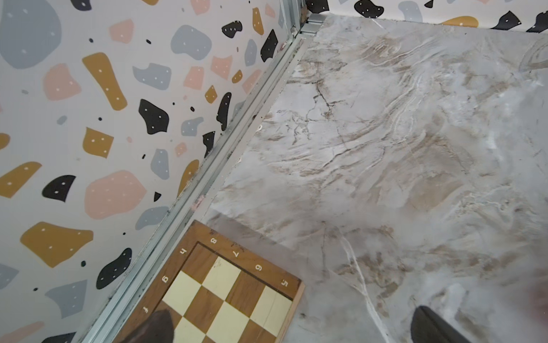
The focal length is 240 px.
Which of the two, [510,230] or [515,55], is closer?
[510,230]

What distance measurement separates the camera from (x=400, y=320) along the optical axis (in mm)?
182

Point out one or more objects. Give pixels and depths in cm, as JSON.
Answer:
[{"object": "wooden chessboard", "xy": [222, 306], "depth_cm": 19.5}]

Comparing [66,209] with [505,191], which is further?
[66,209]

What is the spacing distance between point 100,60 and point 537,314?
418 mm

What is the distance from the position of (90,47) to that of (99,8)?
0.110 feet

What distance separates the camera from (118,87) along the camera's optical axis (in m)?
0.27

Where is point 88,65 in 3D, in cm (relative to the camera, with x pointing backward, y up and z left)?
(-24.1, 8.9, 16.7)

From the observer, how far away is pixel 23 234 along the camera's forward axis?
9.03 inches

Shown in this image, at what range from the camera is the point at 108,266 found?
11.85 inches

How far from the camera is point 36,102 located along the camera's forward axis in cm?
21.8

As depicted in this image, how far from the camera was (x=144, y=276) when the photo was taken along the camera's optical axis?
1.029 feet

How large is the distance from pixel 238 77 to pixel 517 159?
0.37 meters

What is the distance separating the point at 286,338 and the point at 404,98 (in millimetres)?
282

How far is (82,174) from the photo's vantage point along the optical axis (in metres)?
0.26

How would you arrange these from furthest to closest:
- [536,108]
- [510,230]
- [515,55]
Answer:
[515,55] → [536,108] → [510,230]

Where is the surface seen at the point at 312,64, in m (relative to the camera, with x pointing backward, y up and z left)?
(-0.367, 0.149, -0.060)

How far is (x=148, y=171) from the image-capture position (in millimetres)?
314
